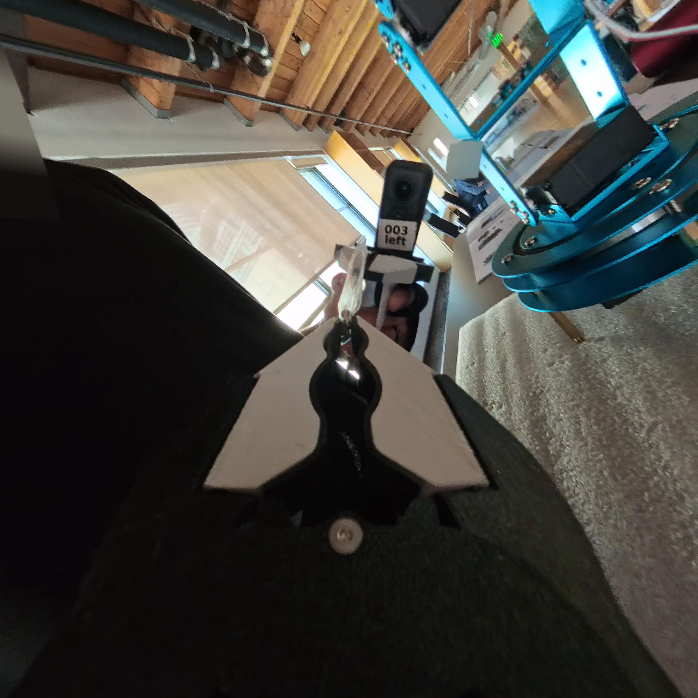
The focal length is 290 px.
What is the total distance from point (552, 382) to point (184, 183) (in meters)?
2.732

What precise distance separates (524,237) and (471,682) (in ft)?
0.686

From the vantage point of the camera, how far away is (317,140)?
4.655 metres

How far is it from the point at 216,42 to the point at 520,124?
13.731 ft

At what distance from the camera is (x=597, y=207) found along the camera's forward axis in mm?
139

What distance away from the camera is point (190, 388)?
0.208 meters

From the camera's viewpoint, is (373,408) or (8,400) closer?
(373,408)

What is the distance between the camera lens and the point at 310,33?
11.492 ft

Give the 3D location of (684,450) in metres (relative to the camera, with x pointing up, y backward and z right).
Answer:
(-0.039, -0.112, 0.128)

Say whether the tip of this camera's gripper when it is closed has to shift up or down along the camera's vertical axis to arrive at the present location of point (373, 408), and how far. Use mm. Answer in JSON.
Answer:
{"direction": "down", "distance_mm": 34}

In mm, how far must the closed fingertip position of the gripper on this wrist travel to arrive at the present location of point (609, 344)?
153

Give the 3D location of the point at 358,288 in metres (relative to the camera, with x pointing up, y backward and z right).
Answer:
(0.030, -0.146, 0.005)

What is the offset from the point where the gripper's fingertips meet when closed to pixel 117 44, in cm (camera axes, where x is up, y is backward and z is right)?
(211.1, -189.6, -161.5)

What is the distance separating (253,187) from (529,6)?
583.5 cm

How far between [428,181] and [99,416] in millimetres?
306

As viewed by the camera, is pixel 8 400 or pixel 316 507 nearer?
pixel 8 400

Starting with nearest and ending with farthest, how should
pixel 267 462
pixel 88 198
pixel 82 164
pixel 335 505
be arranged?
pixel 267 462, pixel 335 505, pixel 88 198, pixel 82 164

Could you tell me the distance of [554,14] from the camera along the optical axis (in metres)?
0.130

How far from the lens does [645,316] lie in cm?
16.4

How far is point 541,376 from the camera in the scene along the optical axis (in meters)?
0.192

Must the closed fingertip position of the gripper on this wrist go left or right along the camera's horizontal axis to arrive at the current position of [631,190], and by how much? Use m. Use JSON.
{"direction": "right", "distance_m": 0.124}

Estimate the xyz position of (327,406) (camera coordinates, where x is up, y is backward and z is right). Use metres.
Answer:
(-0.048, -0.242, -0.018)

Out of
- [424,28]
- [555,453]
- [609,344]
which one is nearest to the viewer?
[424,28]

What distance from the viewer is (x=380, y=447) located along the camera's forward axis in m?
0.072

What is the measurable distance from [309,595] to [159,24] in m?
3.228

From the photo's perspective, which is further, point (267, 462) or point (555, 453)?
point (555, 453)

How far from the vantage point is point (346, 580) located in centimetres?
4.6
